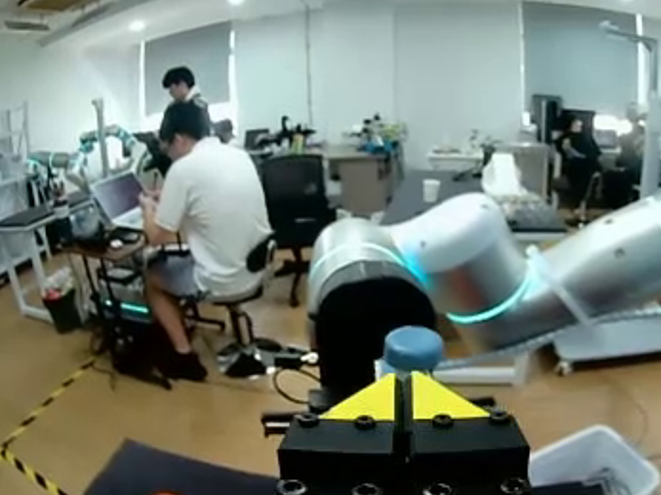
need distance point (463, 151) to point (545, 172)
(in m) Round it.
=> Approx. 1.29 meters
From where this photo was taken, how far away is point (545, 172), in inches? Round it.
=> Approx. 154 inches
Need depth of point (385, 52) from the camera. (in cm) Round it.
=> Approx. 429 centimeters
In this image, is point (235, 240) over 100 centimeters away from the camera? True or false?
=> True
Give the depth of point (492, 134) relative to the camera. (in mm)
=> Approx. 4448 millimeters
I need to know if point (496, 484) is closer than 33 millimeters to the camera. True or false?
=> False
